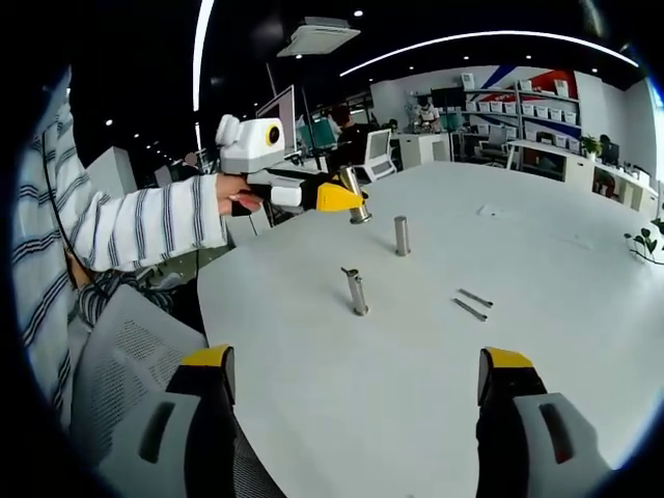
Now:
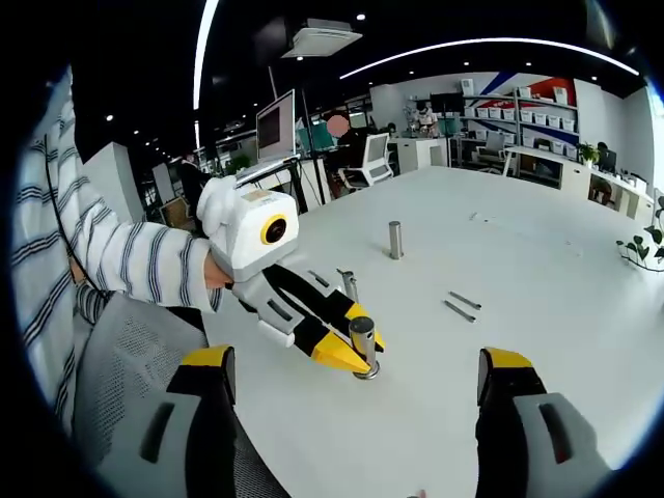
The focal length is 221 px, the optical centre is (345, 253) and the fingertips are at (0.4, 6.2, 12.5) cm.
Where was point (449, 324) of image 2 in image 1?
[458, 323]
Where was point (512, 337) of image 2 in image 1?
[523, 336]
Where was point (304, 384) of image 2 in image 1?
[306, 386]
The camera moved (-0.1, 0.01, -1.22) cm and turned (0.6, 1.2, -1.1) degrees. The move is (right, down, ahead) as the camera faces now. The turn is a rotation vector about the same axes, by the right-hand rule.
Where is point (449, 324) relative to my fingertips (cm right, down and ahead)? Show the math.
Match in image 1: (458, 323)
Lens distortion: too large to triangulate
Depth: about 23.7 cm
Right of the camera: about 12.6 cm
Down from the camera: about 8.6 cm
Offset = (right, down, depth) - fingertips = (12.6, 8.6, 23.7) - (0.4, 6.2, 12.5) = (12.2, 2.4, 11.2) cm
Between the fingers? no
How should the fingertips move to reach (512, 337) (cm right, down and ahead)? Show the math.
Match in image 1: (523, 336)
Lens distortion: too large to triangulate
Depth: about 19.1 cm
Right of the camera: about 19.7 cm
Down from the camera: about 9.9 cm
Offset = (right, down, depth) - fingertips = (19.7, 9.9, 19.1) - (0.4, 6.2, 12.5) = (19.3, 3.7, 6.6) cm
Between the fingers? no
